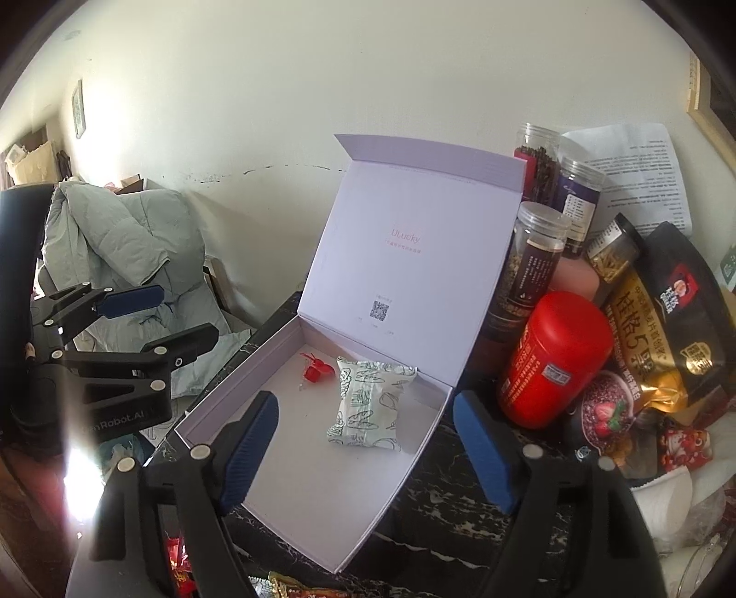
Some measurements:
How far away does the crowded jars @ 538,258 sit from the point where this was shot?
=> That's 0.240 metres.
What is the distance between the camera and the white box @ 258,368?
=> Somewhere near 0.339 metres.
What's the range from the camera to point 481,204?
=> 0.272 metres from the camera.
